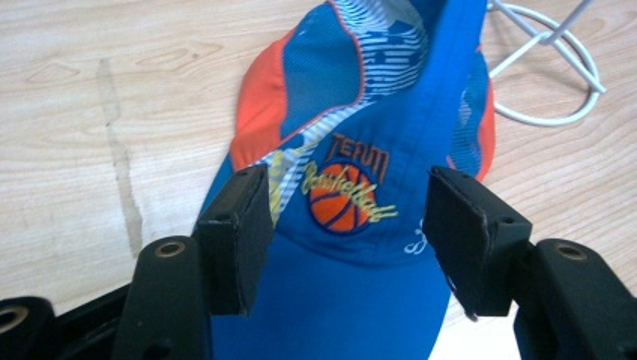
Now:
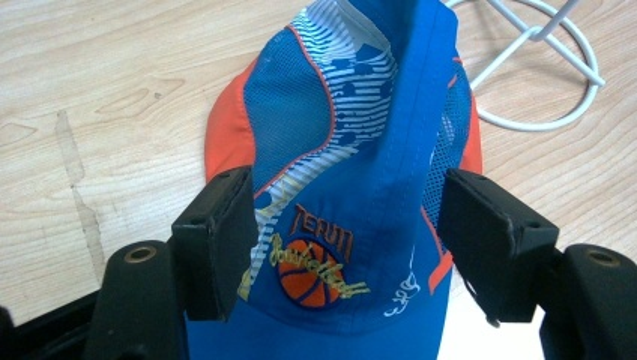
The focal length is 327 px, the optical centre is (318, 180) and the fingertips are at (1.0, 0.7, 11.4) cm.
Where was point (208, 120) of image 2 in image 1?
[243, 79]
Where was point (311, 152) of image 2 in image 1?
[343, 105]
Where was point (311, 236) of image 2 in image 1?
[347, 159]
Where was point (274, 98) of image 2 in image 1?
[310, 60]
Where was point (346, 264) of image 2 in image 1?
[379, 185]
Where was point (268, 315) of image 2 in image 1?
[295, 243]
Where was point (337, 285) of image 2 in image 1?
[367, 208]
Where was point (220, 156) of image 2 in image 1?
[252, 110]
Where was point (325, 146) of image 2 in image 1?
[356, 102]
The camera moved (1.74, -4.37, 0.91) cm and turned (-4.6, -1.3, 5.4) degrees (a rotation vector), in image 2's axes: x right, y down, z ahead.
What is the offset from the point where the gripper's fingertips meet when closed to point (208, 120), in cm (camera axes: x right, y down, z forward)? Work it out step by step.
Same point in image 1: (243, 79)
Lens distortion: small
With the camera's turn undone = (243, 79) rotated by (4.6, 1.3, -5.4) degrees = (238, 58)
Parallax in y = 58 − 120 = -62 px
Pixels from centre = 58 − 180 = -122 px
Depth = (focal length × move down − pixels from centre × move ahead) ÷ parallax = (327 × (-4.37) − (-122) × 0.91) ÷ (-62) = (-1428.99 − (-111.02)) ÷ (-62) = -1317.97 ÷ (-62) = 21.3 cm
Right of the camera = (x − centre x) × depth ÷ focal length = (208 − 318) × 21.3 ÷ 327 = -7.2 cm
Down from the camera = (y − centre y) × depth ÷ focal length = (120 − 180) × 21.3 ÷ 327 = -3.9 cm
From the fingertips = (right, down, depth) − fingertips = (-7.2, -3.9, 21.3) − (1.0, 0.7, 11.4) = (-8.2, -4.6, 9.9) cm
Is that point where the fingertips would close? no
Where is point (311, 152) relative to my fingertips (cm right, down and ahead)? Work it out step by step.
Same point in image 1: (343, 105)
Lens distortion: small
With the camera's turn undone = (343, 105) rotated by (4.6, 1.3, -5.4) degrees = (343, 74)
Parallax in y = 74 − 152 = -78 px
Pixels from centre = 74 − 180 = -106 px
Depth = (focal length × move down − pixels from centre × move ahead) ÷ parallax = (327 × (-4.37) − (-106) × 0.91) ÷ (-78) = (-1428.99 − (-96.46)) ÷ (-78) = -1332.53 ÷ (-78) = 17.1 cm
Right of the camera = (x − centre x) × depth ÷ focal length = (311 − 318) × 17.1 ÷ 327 = -0.4 cm
Down from the camera = (y − centre y) × depth ÷ focal length = (152 − 180) × 17.1 ÷ 327 = -1.5 cm
From the fingertips = (right, down, depth) − fingertips = (-0.4, -1.5, 17.1) − (1.0, 0.7, 11.4) = (-1.4, -2.2, 5.7) cm
Is that point where the fingertips would close? no
